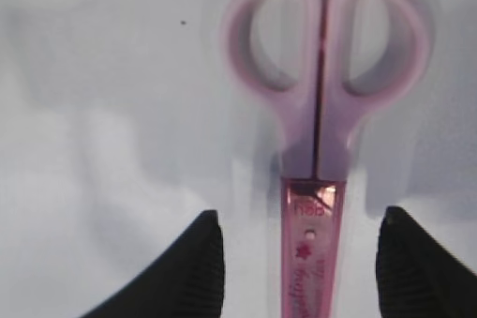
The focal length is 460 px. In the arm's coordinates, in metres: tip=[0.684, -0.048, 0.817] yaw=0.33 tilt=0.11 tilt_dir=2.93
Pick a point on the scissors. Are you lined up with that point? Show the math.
Scissors: pixel (318, 199)
Spot straight below the gripper: (300, 200)
Error right in the picture ≈ 0.004 m
Error up in the picture ≈ 0.001 m
Picture right, in the arm's axes = (cos(yaw), sin(yaw)) = (cos(0.33), sin(0.33)) = (0.946, 0.324)
Picture up, in the arm's axes = (-sin(yaw), cos(yaw)) = (-0.324, 0.946)
Move = error right * picture right + error up * picture up = 0.004 * (0.946, 0.324) + 0.001 * (-0.324, 0.946) = (0.003, 0.002) m
New position = tip + move = (0.684, -0.048) + (0.003, 0.002) = (0.687, -0.046) m
Length of the move = sqrt(0.003^2 + 0.002^2) = 0.004 m
Lined up (within 0.02 m)? 0.004 < 0.02, so yes
